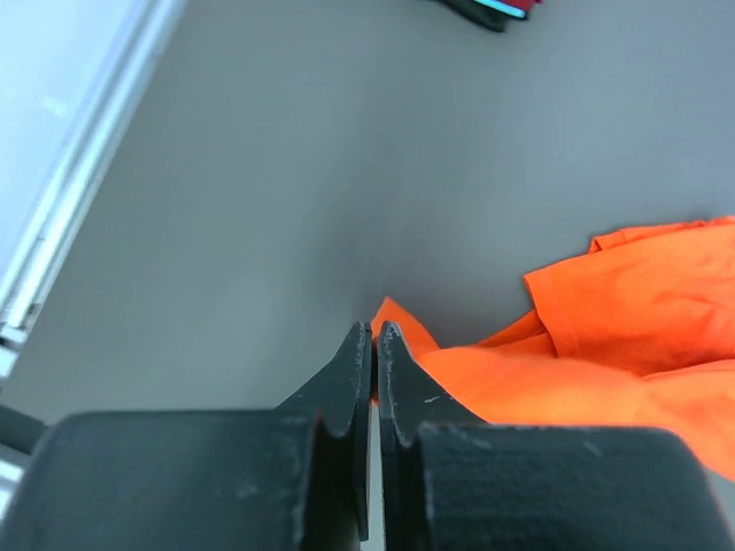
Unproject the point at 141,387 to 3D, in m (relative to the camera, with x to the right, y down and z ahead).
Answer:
(-0.187, 0.090, 0.360)

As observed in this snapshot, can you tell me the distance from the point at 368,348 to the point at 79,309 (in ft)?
1.112

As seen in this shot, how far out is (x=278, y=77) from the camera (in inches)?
14.87

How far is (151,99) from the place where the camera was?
37.3 centimetres

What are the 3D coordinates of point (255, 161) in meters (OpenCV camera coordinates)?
(-0.098, -0.096, 0.373)

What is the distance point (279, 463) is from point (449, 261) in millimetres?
353

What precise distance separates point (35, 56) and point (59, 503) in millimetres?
448

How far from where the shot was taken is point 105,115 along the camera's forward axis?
0.395 meters

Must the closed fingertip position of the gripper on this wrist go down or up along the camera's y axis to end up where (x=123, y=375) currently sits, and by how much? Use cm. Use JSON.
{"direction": "down", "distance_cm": 6.2}

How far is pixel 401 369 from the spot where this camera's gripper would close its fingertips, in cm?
4.6

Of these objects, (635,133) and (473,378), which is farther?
(635,133)

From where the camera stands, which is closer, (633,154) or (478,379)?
(478,379)

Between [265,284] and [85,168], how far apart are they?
19.1 cm

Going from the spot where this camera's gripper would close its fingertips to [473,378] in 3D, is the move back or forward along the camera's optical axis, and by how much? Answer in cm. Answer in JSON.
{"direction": "forward", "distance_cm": 18.8}

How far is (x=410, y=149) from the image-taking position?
1.245 feet

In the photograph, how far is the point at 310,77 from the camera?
0.379m

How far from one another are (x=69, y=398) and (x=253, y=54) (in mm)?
321

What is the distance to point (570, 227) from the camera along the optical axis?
0.383 metres

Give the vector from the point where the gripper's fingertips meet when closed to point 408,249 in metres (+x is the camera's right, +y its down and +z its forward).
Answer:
(0.028, -0.041, 0.226)

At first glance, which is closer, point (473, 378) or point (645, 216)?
point (473, 378)

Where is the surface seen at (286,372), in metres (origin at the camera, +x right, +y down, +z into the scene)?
(-0.071, 0.078, 0.366)

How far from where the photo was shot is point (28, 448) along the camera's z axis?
35.6 cm

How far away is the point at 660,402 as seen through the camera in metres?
0.347

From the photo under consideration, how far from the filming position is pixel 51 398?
0.357m
